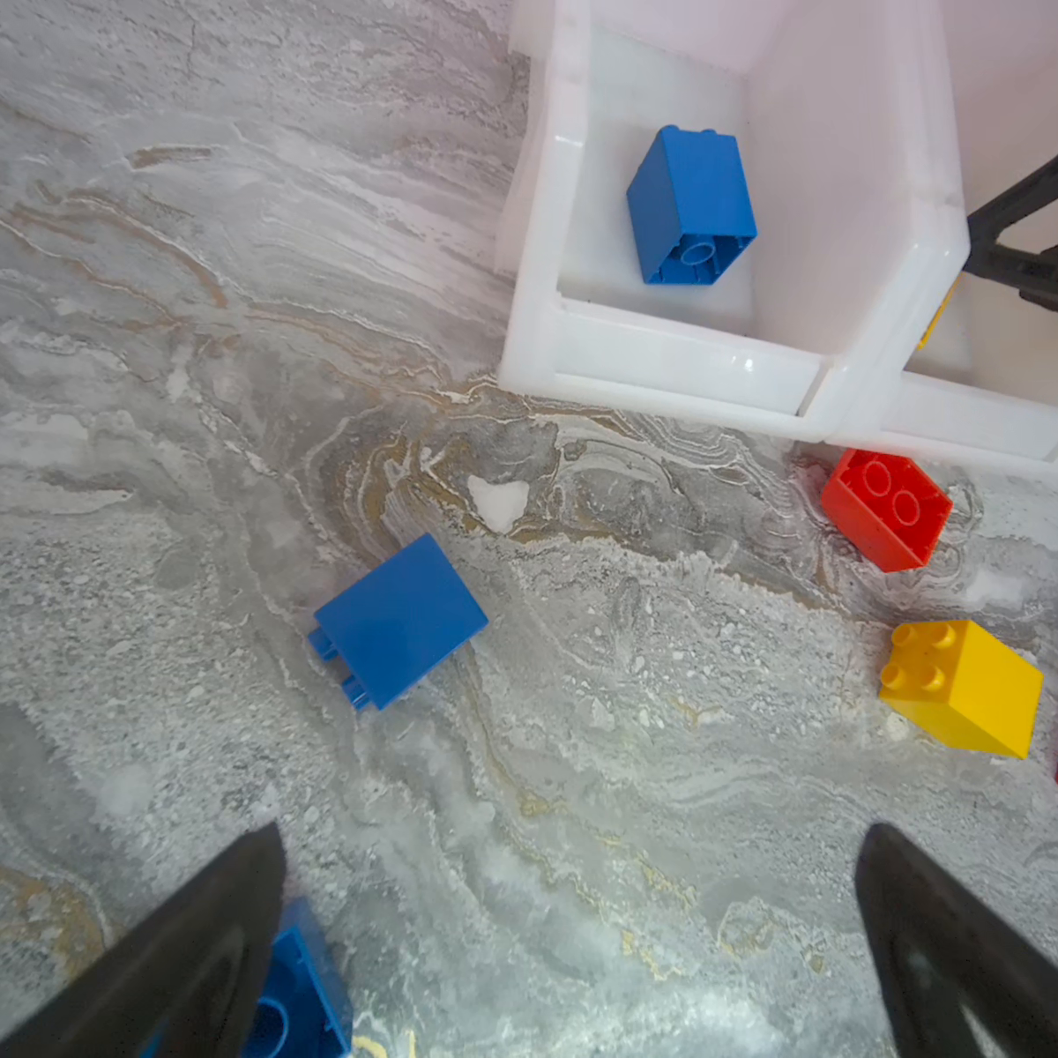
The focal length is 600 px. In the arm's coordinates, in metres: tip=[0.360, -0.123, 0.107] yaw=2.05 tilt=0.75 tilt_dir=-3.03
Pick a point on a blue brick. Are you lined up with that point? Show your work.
Blue brick: at (398, 622)
Where the gripper would land if it went straight down: (465, 766)
Gap right in the image ≈ -0.022 m
Gap up in the image ≈ 0.040 m
Image right, in the arm's axes = (cos(yaw), sin(yaw)) = (cos(2.05), sin(2.05)) = (-0.461, 0.887)
Image up, in the arm's axes = (-sin(yaw), cos(yaw)) = (-0.887, -0.461)
Move = gap right * image right + gap up * image up = -0.022 * (-0.461, 0.887) + 0.040 * (-0.887, -0.461) = (-0.025, -0.038) m
Goal = tip + move = (0.360, -0.123) + (-0.025, -0.038) = (0.335, -0.161) m
Length of the move = sqrt((-0.025)^2 + (-0.038)^2) = 0.045 m
Lined up (within 0.02 m)? 0.045 >= 0.02, so no
